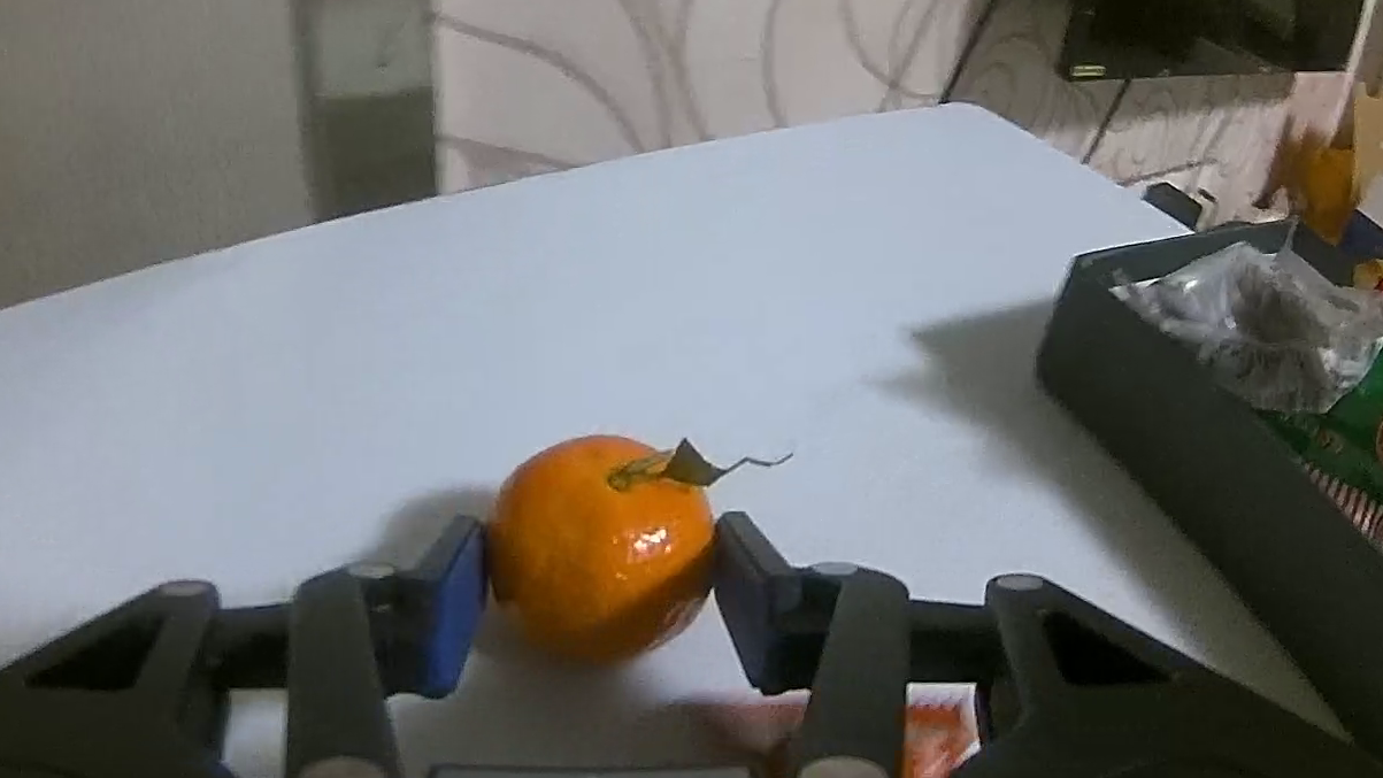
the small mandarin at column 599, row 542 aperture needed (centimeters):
3.6
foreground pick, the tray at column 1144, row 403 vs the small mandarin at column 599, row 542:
small mandarin
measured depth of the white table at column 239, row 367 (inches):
9.0
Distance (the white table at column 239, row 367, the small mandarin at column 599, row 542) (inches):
5.7
